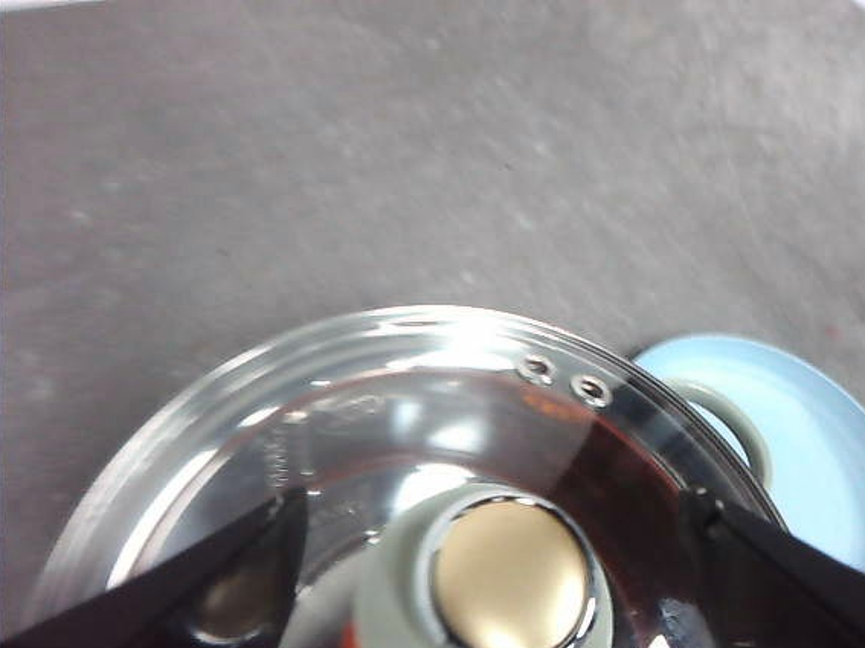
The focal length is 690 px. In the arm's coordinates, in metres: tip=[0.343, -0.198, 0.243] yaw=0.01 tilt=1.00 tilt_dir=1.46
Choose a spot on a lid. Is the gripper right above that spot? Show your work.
Lid: at (386, 410)
Spot straight below the gripper: (463, 580)
Error right in the image ≈ -0.022 m
Error up in the image ≈ 0.092 m
Image right, in the arm's axes = (cos(yaw), sin(yaw)) = (cos(0.01), sin(0.01)) = (1.000, 0.010)
Image up, in the arm's axes = (-sin(yaw), cos(yaw)) = (-0.010, 1.000)
Move = error right × image right + error up × image up = -0.022 × (1.000, 0.010) + 0.092 × (-0.010, 1.000) = (-0.023, 0.092) m
Goal = tip + move = (0.343, -0.198) + (-0.023, 0.092) = (0.320, -0.106) m
Distance to move = √((-0.023)² + 0.092²) = 0.095 m
Lined up (within 0.02 m)? 0.095 ≥ 0.02, so no
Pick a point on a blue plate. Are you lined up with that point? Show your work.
Blue plate: at (838, 484)
Spot straight below the gripper: (463, 580)
Error right in the image ≈ 0.266 m
Error up in the image ≈ 0.143 m
Image right, in the arm's axes = (cos(yaw), sin(yaw)) = (cos(0.01), sin(0.01)) = (1.000, 0.010)
Image up, in the arm's axes = (-sin(yaw), cos(yaw)) = (-0.010, 1.000)
Move = error right × image right + error up × image up = 0.266 × (1.000, 0.010) + 0.143 × (-0.010, 1.000) = (0.265, 0.146) m
Goal = tip + move = (0.343, -0.198) + (0.265, 0.146) = (0.608, -0.052) m
Distance to move = √(0.265² + 0.146²) = 0.303 m
Lined up (within 0.02 m)? 0.303 ≥ 0.02, so no
